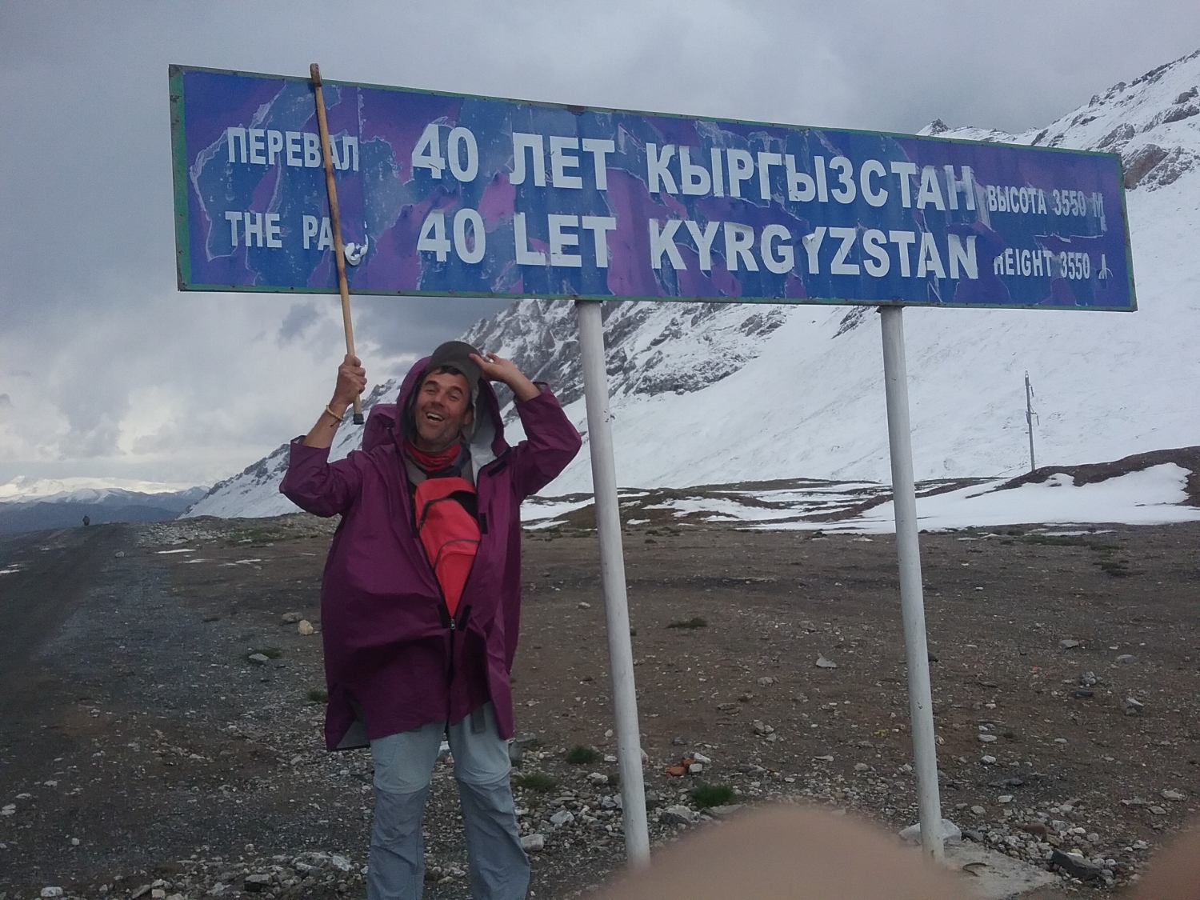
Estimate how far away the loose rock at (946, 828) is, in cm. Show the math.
Edge pixels: (901, 839), (958, 827)
Real size ≈ 29.4 cm
Apparent size = √((958 - 901)² + (839 - 827)²) = 58 px
Focal length ≈ 950 px
Depth = focal length × real size / apparent size = 950 × 29.4 / 58 = 481.6 cm
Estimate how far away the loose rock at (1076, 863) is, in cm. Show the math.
Edge pixels: (1052, 849), (1100, 878)
Real size ≈ 25.6 cm
Apparent size = √((1100 - 1052)² + (878 - 849)²) = 56 px
Depth = focal length × real size / apparent size = 950 × 25.6 / 56 = 434.3 cm
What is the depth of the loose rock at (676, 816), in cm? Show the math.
Edge pixels: (659, 814), (696, 814)
Real size ≈ 19.8 cm
Apparent size = 696 - 659 = 37 px
Depth = focal length × real size / apparent size = 950 × 19.8 / 37 = 508.4 cm
